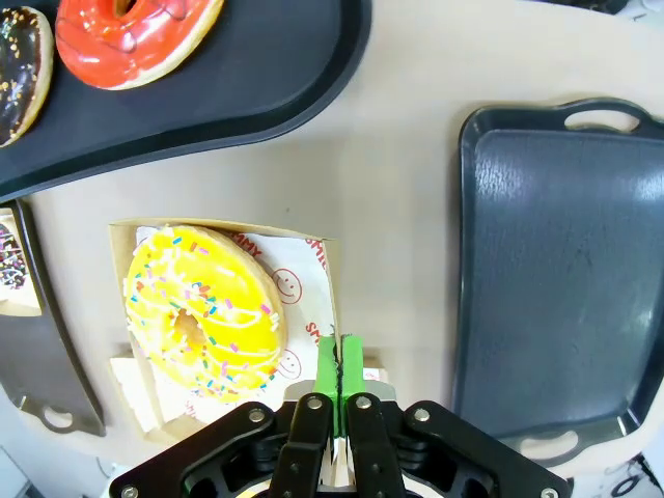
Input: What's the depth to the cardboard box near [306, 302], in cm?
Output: 15.6cm
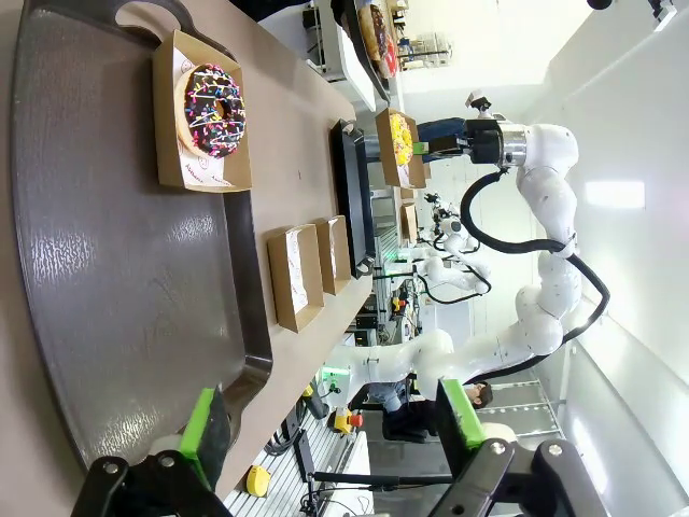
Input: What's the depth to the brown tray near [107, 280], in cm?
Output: 24.8cm
